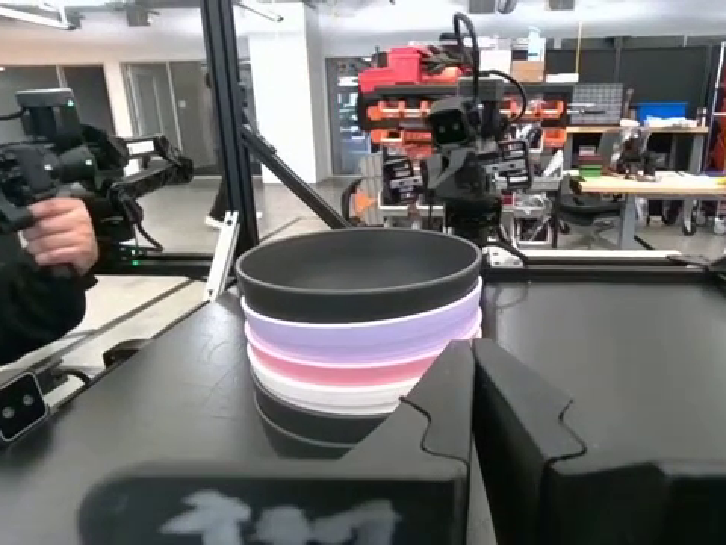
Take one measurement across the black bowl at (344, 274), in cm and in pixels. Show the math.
Actual span ≈ 12.9 cm
Edges: (238, 276), (477, 276)
Apparent span = 477 - 238 = 239 px
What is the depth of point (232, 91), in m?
0.713
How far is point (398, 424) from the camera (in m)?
0.067
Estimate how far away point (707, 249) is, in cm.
334.6
